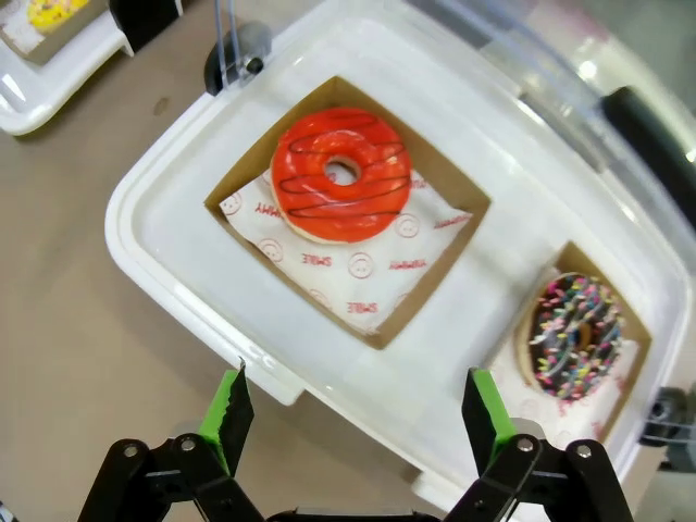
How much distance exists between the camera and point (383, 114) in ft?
0.845

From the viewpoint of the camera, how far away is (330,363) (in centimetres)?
25.2

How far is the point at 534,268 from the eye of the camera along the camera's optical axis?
0.949 ft

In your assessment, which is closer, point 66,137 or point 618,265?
point 66,137

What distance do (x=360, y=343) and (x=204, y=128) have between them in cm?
18.1

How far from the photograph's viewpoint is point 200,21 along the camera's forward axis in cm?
28.4

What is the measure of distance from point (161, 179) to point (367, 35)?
210mm

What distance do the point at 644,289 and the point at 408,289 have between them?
0.252m

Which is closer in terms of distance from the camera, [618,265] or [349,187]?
[349,187]

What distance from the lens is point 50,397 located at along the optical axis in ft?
0.723

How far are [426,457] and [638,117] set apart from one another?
0.782 ft

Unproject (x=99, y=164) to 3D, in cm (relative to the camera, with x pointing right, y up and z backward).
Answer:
(-19.1, 8.1, -25.2)

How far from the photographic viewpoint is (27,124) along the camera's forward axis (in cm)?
22.0

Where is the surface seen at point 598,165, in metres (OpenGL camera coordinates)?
(0.228, 0.095, -0.300)

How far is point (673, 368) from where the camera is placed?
1.018 ft

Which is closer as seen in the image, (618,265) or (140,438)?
(140,438)

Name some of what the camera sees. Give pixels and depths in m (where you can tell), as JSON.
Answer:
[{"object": "red donut", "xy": [339, 175]}, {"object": "dark sprinkled donut", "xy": [576, 338], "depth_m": 0.249}]

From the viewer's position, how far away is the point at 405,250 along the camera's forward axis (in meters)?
0.273
